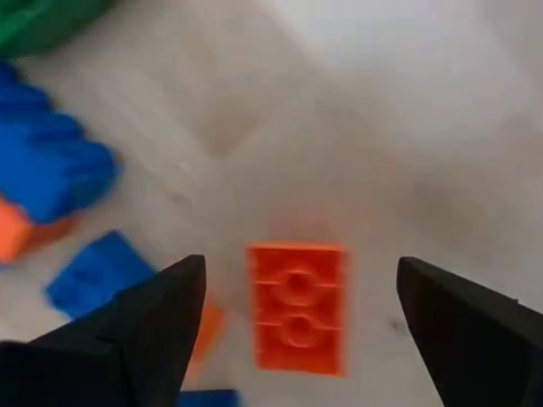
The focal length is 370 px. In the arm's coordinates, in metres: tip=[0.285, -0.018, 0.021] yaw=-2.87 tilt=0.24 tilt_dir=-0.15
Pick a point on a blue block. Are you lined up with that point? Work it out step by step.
Blue block: at (22, 153)
Going straight down, the gripper lands at: (312, 254)
Gap right in the picture ≈ -0.092 m
Gap up in the picture ≈ 0.031 m
Picture right, in the arm's axes = (cos(yaw), sin(yaw)) = (cos(-2.87), sin(-2.87)) = (-0.963, -0.268)
Picture up, in the arm's axes = (-sin(yaw), cos(yaw)) = (0.268, -0.963)
Move = gap right × picture right + gap up × picture up = -0.092 × (-0.963, -0.268) + 0.031 × (0.268, -0.963) = (0.097, -0.005) m
Goal = tip + move = (0.285, -0.018) + (0.097, -0.005) = (0.382, -0.023) m
Distance to move = √(0.097² + (-0.005)²) = 0.097 m
Lined up (within 0.02 m)? 0.097 ≥ 0.02, so no
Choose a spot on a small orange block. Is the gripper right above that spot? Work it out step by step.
Small orange block: at (296, 305)
Going straight down, the gripper lands at: (312, 254)
Gap right in the picture ≈ -0.004 m
Gap up in the picture ≈ -0.018 m
Picture right, in the arm's axes = (cos(yaw), sin(yaw)) = (cos(-2.87), sin(-2.87)) = (-0.963, -0.268)
Picture up, in the arm's axes = (-sin(yaw), cos(yaw)) = (0.268, -0.963)
Move = gap right × picture right + gap up × picture up = -0.004 × (-0.963, -0.268) + (-0.018) × (0.268, -0.963) = (-0.001, 0.018) m
Goal = tip + move = (0.285, -0.018) + (-0.001, 0.018) = (0.284, 0.000) m
Distance to move = √((-0.001)² + 0.018²) = 0.018 m
Lined up (within 0.02 m)? 0.018 < 0.02, so yes
